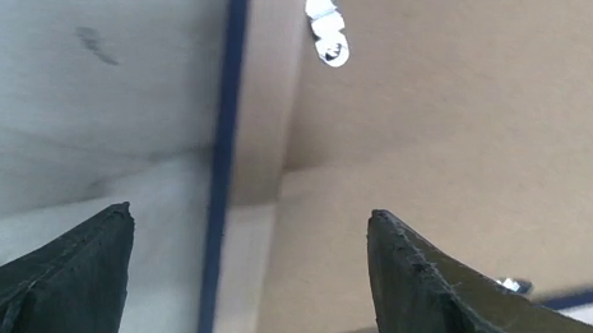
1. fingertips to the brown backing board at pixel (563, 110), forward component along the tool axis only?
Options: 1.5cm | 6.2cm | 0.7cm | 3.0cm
6.2cm
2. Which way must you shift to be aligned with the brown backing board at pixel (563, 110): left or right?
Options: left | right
right
